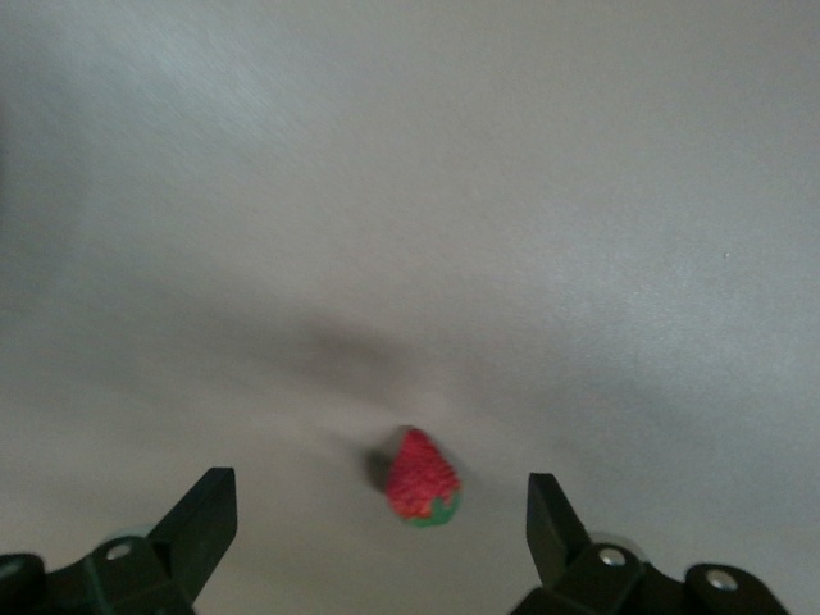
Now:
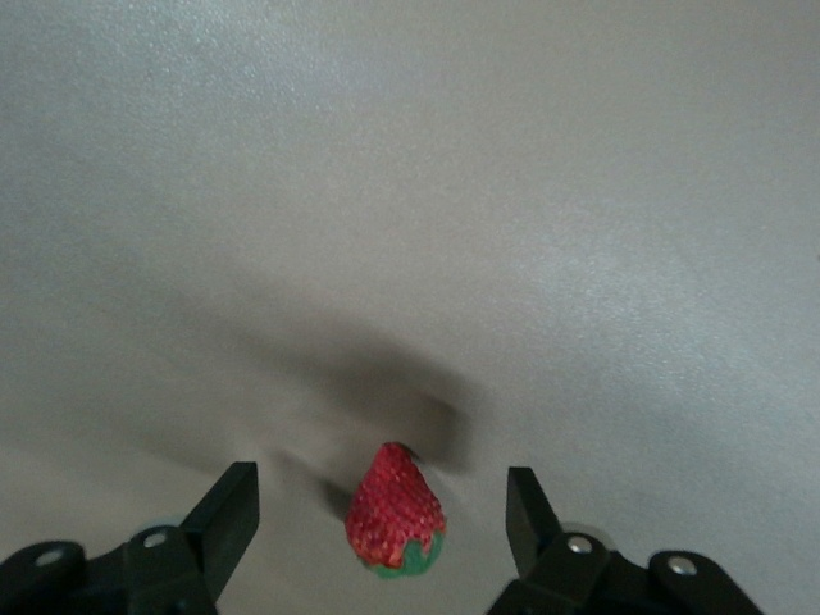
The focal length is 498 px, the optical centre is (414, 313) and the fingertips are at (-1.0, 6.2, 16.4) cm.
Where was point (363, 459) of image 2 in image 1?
[383, 435]
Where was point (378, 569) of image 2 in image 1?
[413, 520]
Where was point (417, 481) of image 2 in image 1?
[435, 454]
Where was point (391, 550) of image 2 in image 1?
[421, 505]
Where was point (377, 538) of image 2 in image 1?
[409, 498]
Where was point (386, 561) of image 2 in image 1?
[418, 514]
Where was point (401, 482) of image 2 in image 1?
[424, 456]
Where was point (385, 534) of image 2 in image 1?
[414, 495]
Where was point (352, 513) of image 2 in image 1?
[388, 481]
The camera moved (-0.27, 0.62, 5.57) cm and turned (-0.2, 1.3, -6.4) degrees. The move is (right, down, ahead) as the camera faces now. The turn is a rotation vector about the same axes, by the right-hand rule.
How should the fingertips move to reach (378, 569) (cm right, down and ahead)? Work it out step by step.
Match in image 1: (413, 520)
Lens distortion: small
Corrected for the turn = (413, 520) rotated by (0.2, -1.3, 6.4) degrees = (379, 516)
Parallax in y = 516 − 569 = -53 px
Pixels from centre = 516 − 313 = 203 px
Depth = (focal length × move down − pixels from centre × move ahead) / parallax = (498 × 0.62 − 203 × 5.57) / (-53) = (308.76 − 1130.71) / (-53) = -821.95 / (-53) = 15.5 cm
Right of the camera = (x − centre x) × depth / focal length = (378 − 414) × 15.5 / 498 = -1.1 cm
Down from the camera = (y − centre y) × depth / focal length = (569 − 313) × 15.5 / 498 = 8.0 cm
Offset = (right, down, depth) − fingertips = (-1.1, 8.0, 15.5) − (-1.0, 6.2, 16.4) = (-0.1, 1.8, -0.9) cm
Is that point where the fingertips would close? maybe
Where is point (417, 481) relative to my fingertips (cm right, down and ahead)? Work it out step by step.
Match in image 1: (435, 454)
Lens distortion: small
Corrected for the turn = (435, 454) rotated by (0.2, -1.3, 6.4) degrees = (408, 453)
Parallax in y = 453 − 481 = -28 px
Pixels from centre = 453 − 313 = 140 px
Depth = (focal length × move down − pixels from centre × move ahead) / parallax = (498 × 0.62 − 140 × 5.57) / (-28) = (308.76 − 779.8) / (-28) = -471.04 / (-28) = 16.8 cm
Right of the camera = (x − centre x) × depth / focal length = (417 − 414) × 16.8 / 498 = 0.1 cm
Down from the camera = (y − centre y) × depth / focal length = (481 − 313) × 16.8 / 498 = 5.7 cm
Offset = (right, down, depth) − fingertips = (0.1, 5.7, 16.8) − (-1.0, 6.2, 16.4) = (1.1, -0.5, 0.4) cm
Is that point where the fingertips would close? yes
